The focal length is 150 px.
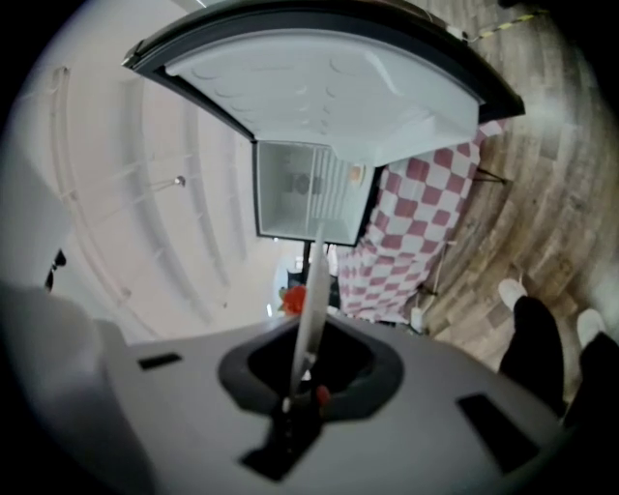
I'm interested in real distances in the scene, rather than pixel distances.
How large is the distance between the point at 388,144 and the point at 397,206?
20.9 cm

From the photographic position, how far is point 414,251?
525mm

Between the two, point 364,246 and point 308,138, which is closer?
point 308,138

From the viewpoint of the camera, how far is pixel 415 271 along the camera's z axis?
0.61 m

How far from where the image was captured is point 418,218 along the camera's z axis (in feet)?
1.47

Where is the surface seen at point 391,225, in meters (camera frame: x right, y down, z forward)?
(0.273, -0.068, 0.469)

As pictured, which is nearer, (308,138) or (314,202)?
(308,138)

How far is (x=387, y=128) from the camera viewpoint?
23.3cm

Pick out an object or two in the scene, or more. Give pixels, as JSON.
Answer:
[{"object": "strawberry", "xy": [292, 300]}]

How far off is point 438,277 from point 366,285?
69.4cm

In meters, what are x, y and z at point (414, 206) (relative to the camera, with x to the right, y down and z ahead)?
(0.343, -0.132, 0.425)

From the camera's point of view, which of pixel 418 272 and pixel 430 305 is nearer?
pixel 418 272

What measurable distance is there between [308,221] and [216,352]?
69.5 cm

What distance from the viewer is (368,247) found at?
567mm

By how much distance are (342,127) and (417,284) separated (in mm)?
798

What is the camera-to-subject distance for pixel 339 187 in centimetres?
69.8

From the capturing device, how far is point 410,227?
47.0cm

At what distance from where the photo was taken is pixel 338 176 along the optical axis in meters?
0.67
